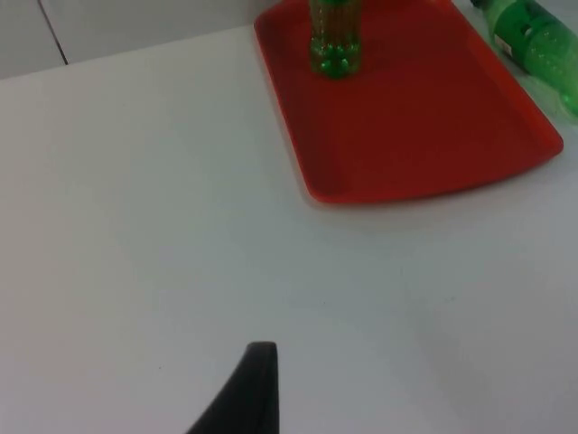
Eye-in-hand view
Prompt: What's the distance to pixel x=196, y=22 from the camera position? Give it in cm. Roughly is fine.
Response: Around 72 cm

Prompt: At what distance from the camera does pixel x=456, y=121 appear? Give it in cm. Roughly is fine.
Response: Around 59 cm

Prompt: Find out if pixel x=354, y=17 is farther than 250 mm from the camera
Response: Yes

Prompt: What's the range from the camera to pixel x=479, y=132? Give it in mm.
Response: Around 578 mm

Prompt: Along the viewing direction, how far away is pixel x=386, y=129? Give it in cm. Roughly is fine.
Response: Around 59 cm

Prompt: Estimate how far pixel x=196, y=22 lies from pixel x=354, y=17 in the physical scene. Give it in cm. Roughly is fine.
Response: Around 22 cm

